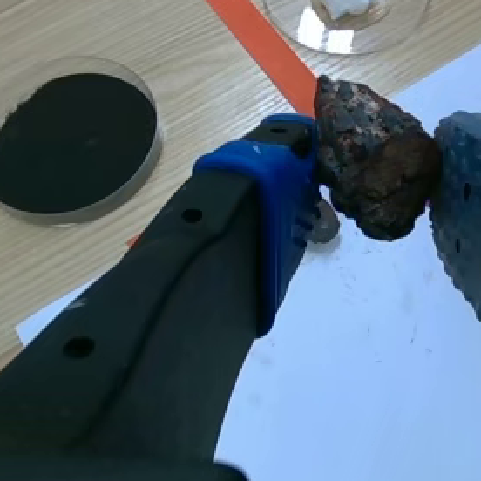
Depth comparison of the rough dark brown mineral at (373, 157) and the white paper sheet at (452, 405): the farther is the white paper sheet.
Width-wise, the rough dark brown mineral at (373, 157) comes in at 3 centimeters.
